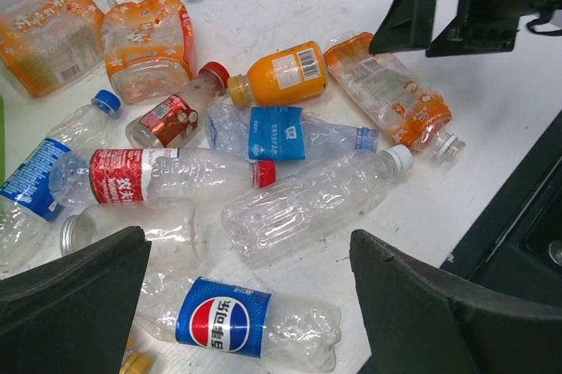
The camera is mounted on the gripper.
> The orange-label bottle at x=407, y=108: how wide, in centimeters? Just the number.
6.6
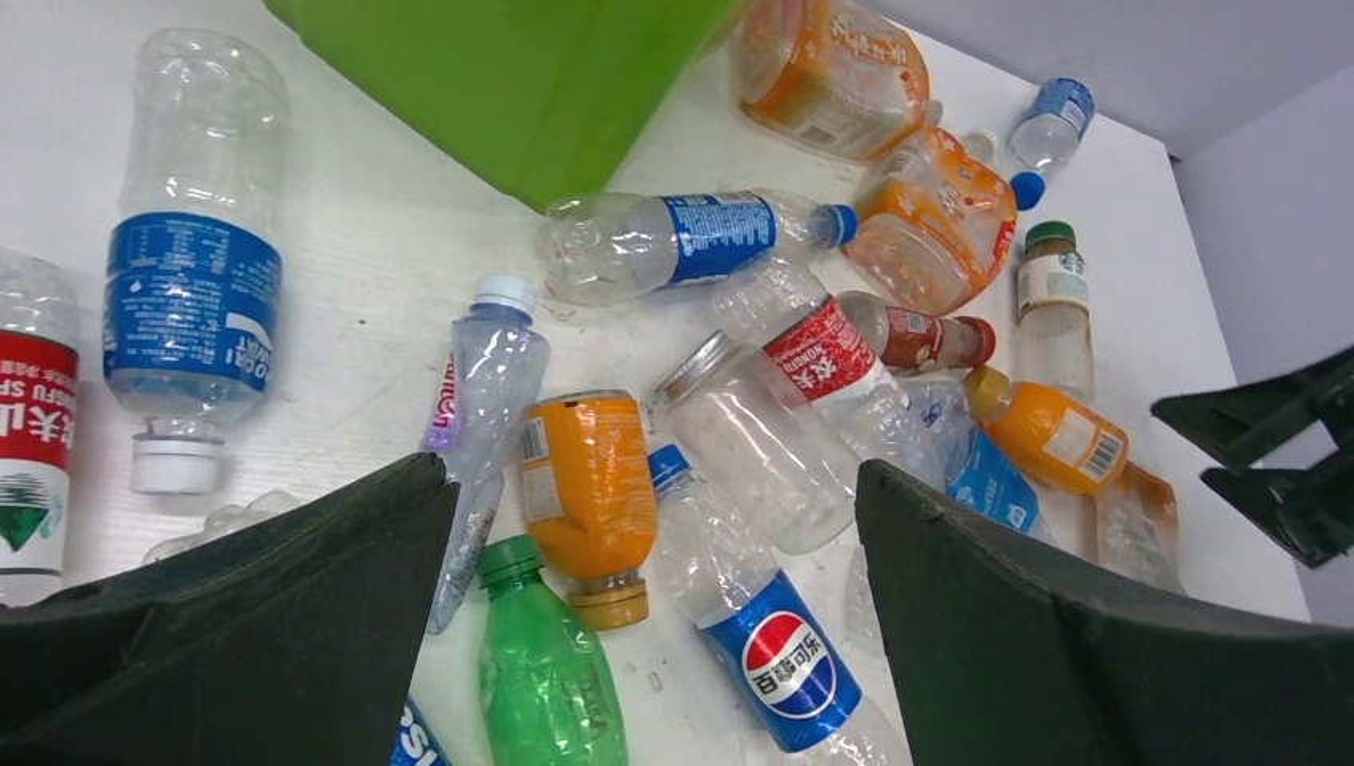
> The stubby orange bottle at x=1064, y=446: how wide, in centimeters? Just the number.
6.2
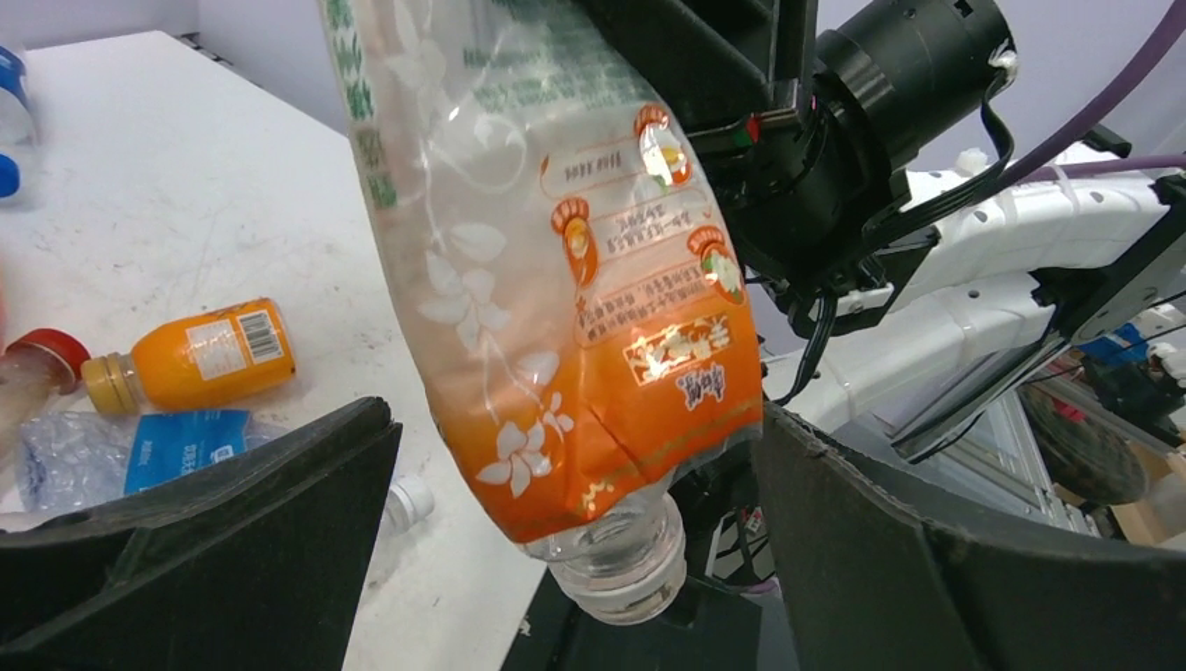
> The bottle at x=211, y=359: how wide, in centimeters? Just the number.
5.9
